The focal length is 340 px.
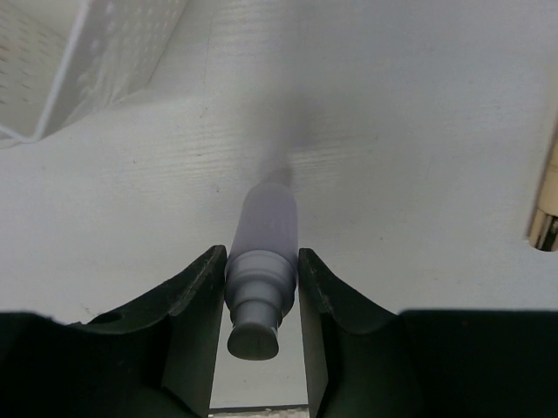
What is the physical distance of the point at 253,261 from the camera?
13.0 cm

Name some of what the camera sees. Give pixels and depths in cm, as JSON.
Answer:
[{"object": "grey-lilac bottle", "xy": [266, 218], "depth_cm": 15.8}]

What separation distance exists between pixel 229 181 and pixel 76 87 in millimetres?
117

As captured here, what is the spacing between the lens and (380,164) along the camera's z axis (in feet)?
0.70

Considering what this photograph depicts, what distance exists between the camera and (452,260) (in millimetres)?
249

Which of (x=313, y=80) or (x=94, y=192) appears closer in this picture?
(x=313, y=80)

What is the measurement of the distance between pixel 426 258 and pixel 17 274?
312 mm

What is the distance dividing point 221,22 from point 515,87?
6.56 inches

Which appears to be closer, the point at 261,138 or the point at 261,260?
the point at 261,260

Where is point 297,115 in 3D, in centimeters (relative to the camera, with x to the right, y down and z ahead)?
(1.3, -5.8, 19.9)

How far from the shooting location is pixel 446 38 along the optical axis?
0.584 feet

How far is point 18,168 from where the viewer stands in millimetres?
218

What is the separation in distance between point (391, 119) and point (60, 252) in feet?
0.82

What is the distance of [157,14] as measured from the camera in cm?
14.3

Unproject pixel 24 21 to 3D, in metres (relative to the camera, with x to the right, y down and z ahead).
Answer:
(-0.125, -0.096, 0.168)

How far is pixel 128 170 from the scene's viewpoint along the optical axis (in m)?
0.22

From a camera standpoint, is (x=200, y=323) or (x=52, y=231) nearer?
(x=200, y=323)

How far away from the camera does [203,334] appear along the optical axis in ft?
0.33
